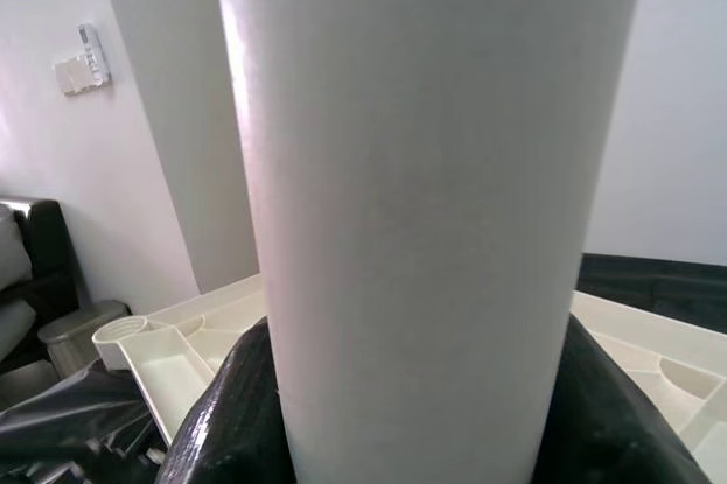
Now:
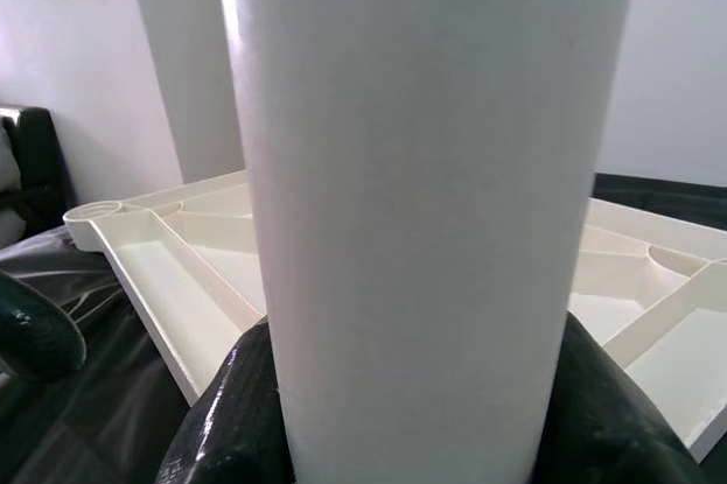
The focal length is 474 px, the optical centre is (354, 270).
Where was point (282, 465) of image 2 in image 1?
on the gripper
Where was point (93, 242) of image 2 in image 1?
[121, 361]
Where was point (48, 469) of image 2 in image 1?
out of view
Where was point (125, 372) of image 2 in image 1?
out of view
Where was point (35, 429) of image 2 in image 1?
out of view
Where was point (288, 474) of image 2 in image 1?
on the gripper
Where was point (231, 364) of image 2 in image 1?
on the gripper
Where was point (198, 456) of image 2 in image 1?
on the gripper
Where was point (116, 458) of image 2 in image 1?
out of view
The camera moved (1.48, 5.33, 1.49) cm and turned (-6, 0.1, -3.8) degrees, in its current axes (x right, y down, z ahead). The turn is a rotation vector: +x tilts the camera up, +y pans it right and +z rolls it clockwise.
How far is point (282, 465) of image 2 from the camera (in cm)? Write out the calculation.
Match in image 1: it moves with the camera, so can't triangulate
Estimated depth ≈ 6.0 cm
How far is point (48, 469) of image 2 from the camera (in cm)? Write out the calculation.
Match in image 1: out of view, so can't triangulate
Estimated depth ≈ 23.3 cm
